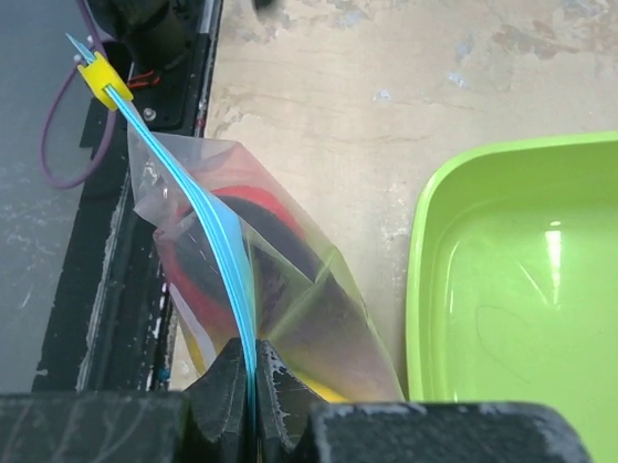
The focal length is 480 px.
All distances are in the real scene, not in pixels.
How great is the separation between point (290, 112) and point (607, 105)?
28.0cm

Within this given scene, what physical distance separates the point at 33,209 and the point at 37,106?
13.8cm

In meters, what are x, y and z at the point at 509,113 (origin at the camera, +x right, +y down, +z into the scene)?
(0.178, -0.107, 0.449)

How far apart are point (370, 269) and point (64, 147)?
0.35 m

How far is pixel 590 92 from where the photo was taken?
0.45 meters

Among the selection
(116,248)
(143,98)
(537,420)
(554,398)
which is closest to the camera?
(537,420)

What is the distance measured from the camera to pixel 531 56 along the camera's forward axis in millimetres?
468

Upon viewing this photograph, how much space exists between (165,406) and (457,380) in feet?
1.21

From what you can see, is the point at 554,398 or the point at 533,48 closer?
the point at 554,398

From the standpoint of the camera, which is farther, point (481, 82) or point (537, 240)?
point (481, 82)

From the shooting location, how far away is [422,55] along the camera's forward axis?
48.7 centimetres

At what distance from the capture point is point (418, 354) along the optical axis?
0.30 metres

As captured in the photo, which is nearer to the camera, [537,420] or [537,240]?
[537,420]

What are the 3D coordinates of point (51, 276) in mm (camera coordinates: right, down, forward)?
(-250, 44, 441)

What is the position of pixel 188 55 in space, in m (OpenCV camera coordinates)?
(-0.134, -0.195, 0.519)

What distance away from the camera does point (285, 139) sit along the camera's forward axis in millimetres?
473

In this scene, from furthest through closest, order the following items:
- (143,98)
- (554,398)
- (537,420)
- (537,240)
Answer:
(143,98)
(537,240)
(554,398)
(537,420)

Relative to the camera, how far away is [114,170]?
0.48 metres

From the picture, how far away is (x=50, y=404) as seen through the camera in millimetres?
31

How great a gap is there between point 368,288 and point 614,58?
0.31 m

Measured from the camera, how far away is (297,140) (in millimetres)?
470

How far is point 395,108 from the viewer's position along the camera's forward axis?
468 millimetres

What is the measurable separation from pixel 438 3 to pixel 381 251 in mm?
280
